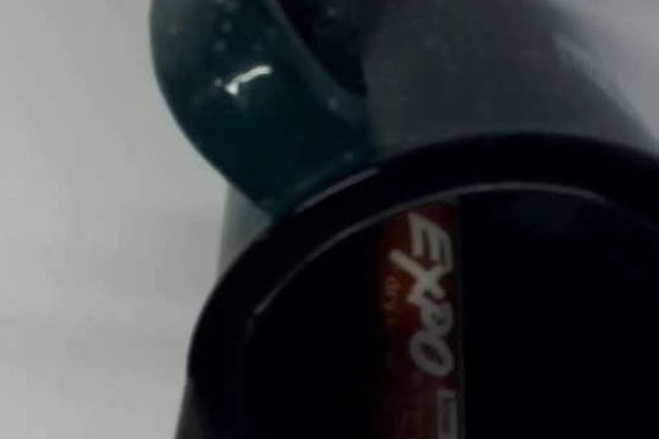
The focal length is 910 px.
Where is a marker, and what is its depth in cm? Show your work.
Position in the image: (422, 407)
Opposite edges: (377, 406), (461, 406)
Span in pixels = 461 − 377 = 84 px
True span ≈ 1.6 cm
Depth = focal length × true span ÷ span in pixels = 910 × 1.6 ÷ 84 = 17.3 cm
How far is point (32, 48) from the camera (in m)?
0.217
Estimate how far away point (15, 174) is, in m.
0.239
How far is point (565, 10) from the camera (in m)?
0.209
